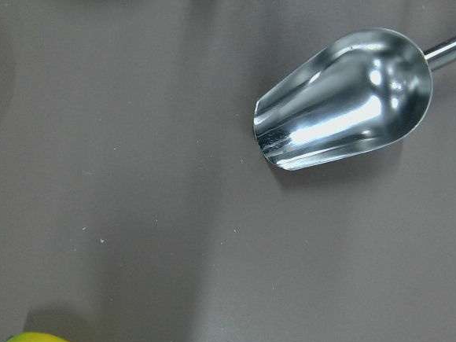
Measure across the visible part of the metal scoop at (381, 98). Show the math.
Actual span ≈ 9.8 cm
Opposite edges: (363, 31), (393, 141)
Span in pixels = √((393 - 363)² + (141 - 31)²) = 114 px
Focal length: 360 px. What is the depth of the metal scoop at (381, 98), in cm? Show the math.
Depth = focal length × actual span / span in pixels = 360 × 9.8 / 114 = 30.9 cm
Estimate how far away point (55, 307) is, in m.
0.323
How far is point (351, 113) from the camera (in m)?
0.310
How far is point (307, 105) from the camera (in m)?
0.316
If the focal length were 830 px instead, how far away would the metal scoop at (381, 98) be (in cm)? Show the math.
Depth = focal length × actual span / span in pixels = 830 × 9.8 / 114 = 71.4 cm
